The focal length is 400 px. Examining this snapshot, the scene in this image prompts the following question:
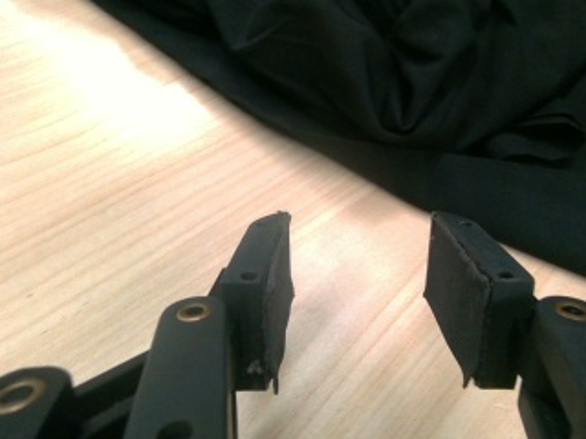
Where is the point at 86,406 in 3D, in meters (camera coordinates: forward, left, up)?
(0.063, 0.031, -0.029)

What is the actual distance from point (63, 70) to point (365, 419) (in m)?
0.203

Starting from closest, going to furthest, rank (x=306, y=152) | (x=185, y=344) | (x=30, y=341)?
1. (x=185, y=344)
2. (x=30, y=341)
3. (x=306, y=152)

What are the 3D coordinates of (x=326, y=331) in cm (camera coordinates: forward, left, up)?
(13.7, -1.2, -3.9)

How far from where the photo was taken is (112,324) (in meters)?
0.134

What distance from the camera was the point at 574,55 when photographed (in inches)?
7.19

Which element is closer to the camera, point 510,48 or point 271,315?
point 271,315

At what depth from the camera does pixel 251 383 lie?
0.247 feet

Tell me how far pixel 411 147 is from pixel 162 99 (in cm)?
11.7

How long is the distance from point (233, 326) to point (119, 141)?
13.2 cm

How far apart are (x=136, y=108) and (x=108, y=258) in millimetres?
77

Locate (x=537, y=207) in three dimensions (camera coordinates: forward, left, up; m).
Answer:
(0.167, -0.108, 0.005)

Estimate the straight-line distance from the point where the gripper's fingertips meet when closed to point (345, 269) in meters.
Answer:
0.039

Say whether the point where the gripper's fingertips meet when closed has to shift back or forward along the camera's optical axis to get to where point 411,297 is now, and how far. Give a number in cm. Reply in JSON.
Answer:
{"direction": "forward", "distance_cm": 3.3}

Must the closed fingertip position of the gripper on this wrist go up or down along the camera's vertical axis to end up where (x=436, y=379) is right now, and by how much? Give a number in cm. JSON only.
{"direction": "down", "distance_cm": 4.7}

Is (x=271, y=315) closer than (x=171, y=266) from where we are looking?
Yes

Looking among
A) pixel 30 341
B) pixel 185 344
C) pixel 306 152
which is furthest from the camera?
pixel 306 152

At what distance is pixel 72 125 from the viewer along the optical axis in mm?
180

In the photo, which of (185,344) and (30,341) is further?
(30,341)

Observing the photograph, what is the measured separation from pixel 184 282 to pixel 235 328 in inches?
2.96

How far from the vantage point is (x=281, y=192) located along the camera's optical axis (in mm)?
167

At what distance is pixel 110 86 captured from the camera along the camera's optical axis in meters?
0.194

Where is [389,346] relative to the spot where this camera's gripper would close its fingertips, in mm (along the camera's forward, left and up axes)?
(23, -15, -36)

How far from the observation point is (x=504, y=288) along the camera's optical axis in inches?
2.70

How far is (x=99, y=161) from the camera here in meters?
0.170

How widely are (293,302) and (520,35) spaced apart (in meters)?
0.152

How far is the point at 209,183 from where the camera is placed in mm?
167
